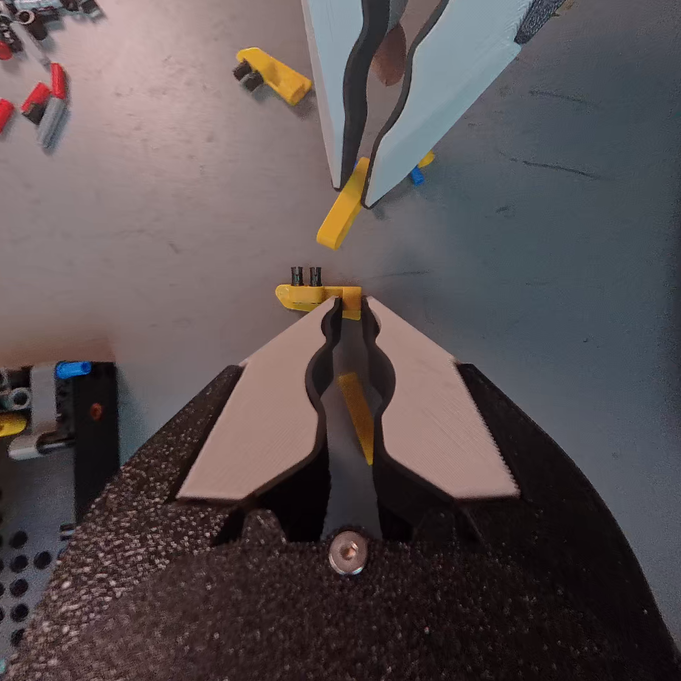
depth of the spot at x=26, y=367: 5.2 in
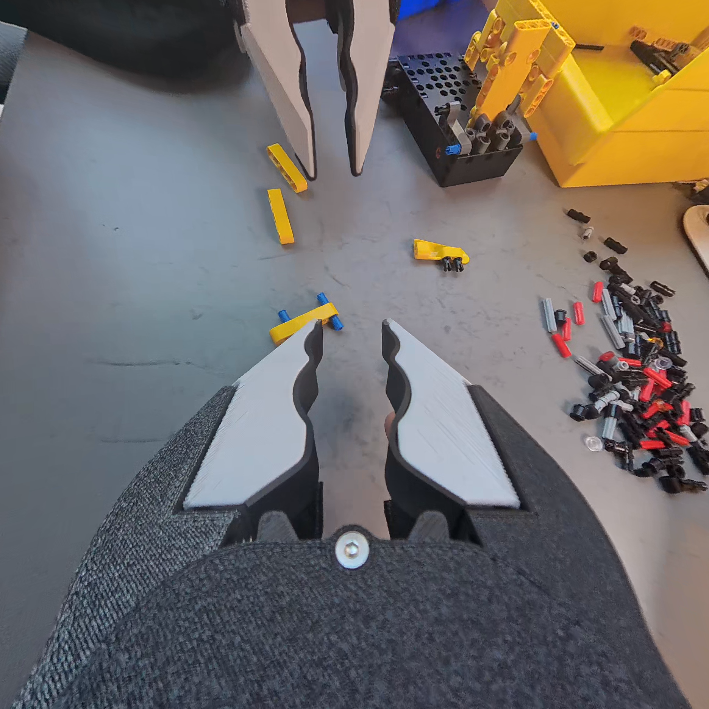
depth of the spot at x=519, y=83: 7.2 in
